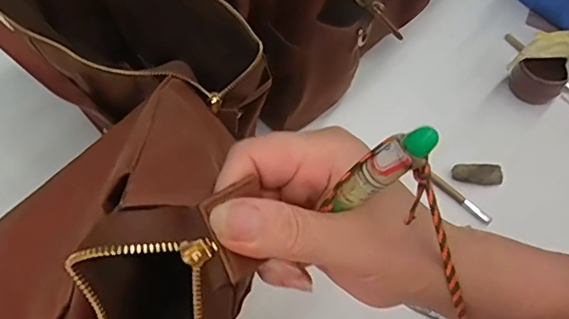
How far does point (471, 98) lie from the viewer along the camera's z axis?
671mm

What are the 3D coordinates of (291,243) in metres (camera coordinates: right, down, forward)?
(0.003, 0.032, 0.199)

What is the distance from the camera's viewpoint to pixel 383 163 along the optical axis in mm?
181

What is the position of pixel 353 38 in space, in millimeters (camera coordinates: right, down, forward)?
(61, -107, 466)

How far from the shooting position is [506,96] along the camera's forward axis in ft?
2.16

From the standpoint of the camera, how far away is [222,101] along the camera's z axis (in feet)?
1.33

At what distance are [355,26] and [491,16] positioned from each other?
335mm

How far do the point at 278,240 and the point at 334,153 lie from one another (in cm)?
4.3

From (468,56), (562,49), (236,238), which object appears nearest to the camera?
(236,238)

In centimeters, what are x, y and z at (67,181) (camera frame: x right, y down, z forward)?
(-16.2, 1.6, 39.4)

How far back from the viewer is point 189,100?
38.3 centimetres

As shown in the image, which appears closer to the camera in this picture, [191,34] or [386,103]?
[191,34]

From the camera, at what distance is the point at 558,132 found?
0.65 m

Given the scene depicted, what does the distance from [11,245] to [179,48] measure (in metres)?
0.23

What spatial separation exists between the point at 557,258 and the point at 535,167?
416 millimetres

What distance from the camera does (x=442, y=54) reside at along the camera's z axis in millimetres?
682

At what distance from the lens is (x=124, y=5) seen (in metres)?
0.53

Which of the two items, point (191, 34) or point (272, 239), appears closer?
point (272, 239)

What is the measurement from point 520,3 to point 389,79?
9.82 inches

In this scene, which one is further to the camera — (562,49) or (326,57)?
(562,49)

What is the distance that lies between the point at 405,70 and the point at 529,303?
0.44m

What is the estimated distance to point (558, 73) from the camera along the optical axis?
0.62 m

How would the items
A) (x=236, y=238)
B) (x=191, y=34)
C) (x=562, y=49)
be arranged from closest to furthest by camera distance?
(x=236, y=238) → (x=191, y=34) → (x=562, y=49)
